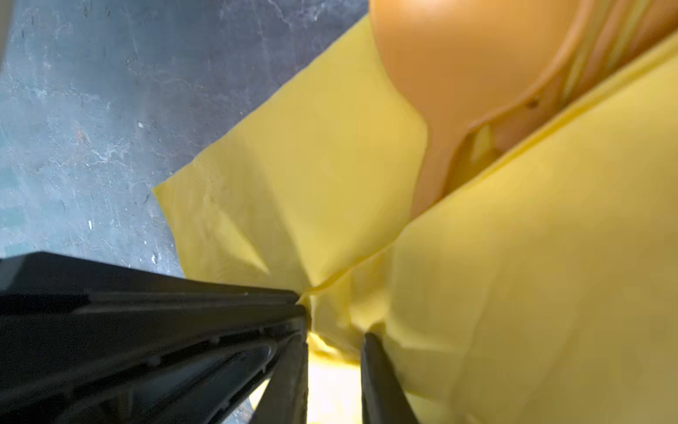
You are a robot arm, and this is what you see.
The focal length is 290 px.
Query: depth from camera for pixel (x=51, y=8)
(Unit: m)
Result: It's about 0.159 metres away.
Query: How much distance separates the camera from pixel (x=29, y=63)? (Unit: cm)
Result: About 19.4 centimetres from the camera.
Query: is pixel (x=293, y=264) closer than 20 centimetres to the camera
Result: yes
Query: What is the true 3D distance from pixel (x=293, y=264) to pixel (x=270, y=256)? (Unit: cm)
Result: About 1.1 centimetres, straight-line.
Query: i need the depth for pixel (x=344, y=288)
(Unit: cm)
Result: It's about 9.5 centimetres away.
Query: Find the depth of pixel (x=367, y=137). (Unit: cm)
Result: 8.1 centimetres or so.
